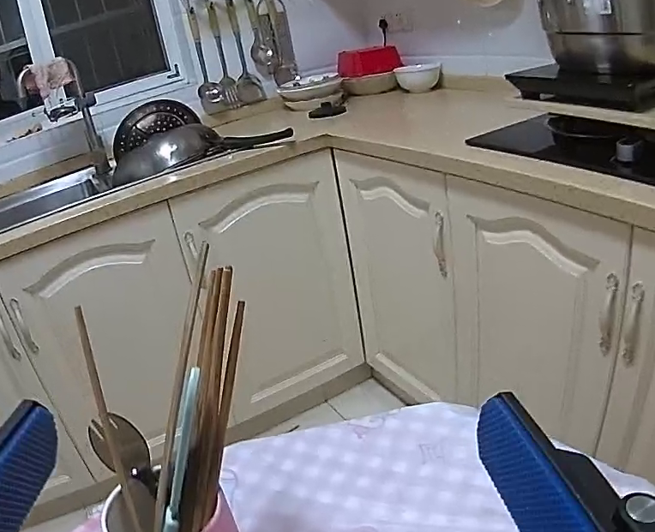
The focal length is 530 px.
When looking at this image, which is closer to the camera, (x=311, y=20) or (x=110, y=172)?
(x=110, y=172)

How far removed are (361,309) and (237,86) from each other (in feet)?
2.742

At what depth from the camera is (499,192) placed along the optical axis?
2.846ft

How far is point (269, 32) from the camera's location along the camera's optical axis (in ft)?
5.495

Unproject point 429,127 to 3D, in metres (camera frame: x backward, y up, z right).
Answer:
(-1.157, 0.311, 0.235)

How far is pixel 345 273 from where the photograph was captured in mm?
1444

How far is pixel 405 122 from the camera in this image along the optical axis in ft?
4.094

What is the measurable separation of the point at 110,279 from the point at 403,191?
668mm

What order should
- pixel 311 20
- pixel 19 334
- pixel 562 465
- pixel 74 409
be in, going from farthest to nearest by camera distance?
1. pixel 311 20
2. pixel 74 409
3. pixel 19 334
4. pixel 562 465

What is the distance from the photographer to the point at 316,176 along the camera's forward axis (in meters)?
1.300

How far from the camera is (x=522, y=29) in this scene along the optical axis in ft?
4.231

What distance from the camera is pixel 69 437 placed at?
1157 mm

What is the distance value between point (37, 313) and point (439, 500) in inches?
38.27

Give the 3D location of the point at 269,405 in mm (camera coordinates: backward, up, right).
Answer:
(-1447, -392, -157)

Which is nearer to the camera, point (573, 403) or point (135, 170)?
point (573, 403)

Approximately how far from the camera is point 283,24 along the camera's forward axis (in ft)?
5.558

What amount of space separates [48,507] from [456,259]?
1.211m
